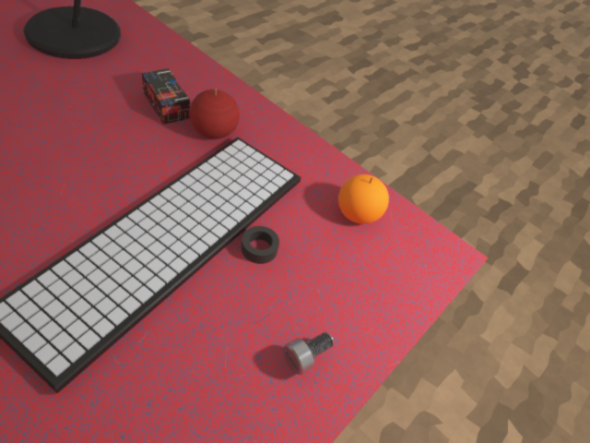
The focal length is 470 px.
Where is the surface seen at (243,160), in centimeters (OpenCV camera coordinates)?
(-8.0, -9.6, 73.8)

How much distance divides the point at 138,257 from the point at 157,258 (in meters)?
0.02

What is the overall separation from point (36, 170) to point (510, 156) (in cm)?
199.6

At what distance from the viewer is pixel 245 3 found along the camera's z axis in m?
2.65

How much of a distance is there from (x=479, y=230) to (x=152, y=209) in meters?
1.46

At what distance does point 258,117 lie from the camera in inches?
32.91

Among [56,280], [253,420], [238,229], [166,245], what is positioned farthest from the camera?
[238,229]

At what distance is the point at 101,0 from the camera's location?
100.2cm

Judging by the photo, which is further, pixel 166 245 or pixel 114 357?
pixel 166 245

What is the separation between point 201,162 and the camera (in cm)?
72.0

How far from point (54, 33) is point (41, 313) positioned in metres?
0.58

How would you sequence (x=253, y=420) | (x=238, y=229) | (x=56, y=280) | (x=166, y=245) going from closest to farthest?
(x=253, y=420) → (x=56, y=280) → (x=166, y=245) → (x=238, y=229)

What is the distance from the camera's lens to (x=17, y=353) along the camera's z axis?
496mm

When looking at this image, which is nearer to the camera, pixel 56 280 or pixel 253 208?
pixel 56 280

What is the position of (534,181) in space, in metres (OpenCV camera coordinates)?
(1.035, -0.173, 2.050)

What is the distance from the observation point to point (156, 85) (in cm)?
78.1

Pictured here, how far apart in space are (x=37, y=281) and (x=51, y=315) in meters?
0.05

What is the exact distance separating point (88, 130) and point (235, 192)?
10.42 inches

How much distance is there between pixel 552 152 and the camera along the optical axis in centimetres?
221.3

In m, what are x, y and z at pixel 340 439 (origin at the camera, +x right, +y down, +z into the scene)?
(0.117, 0.561, 1.220)

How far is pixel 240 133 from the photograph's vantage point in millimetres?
800

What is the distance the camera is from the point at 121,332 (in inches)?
20.82
